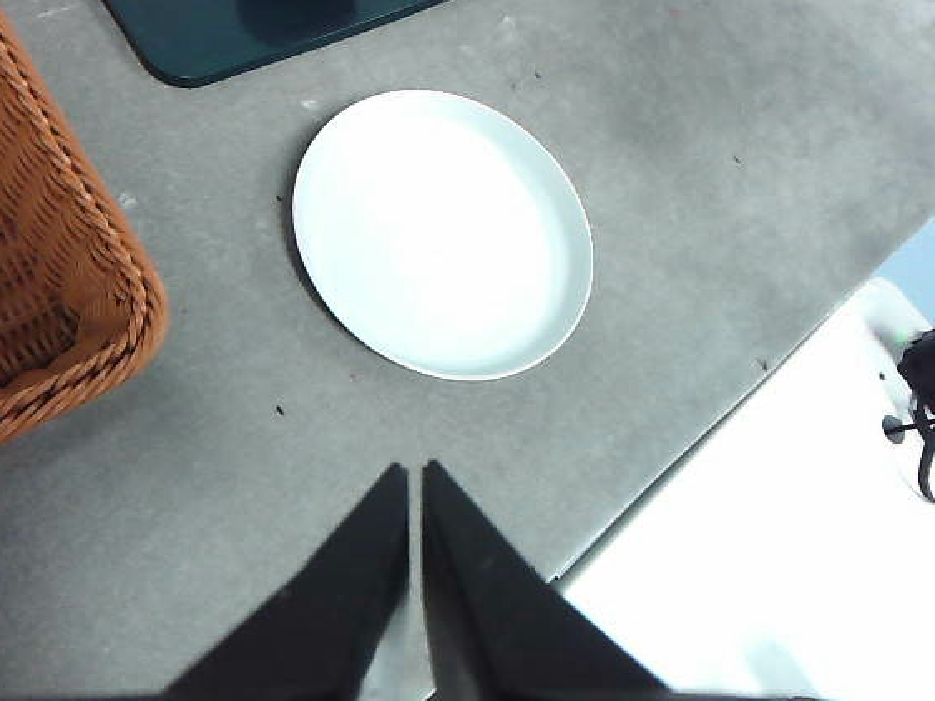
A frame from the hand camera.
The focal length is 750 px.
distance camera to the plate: 46 cm
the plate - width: 19 cm
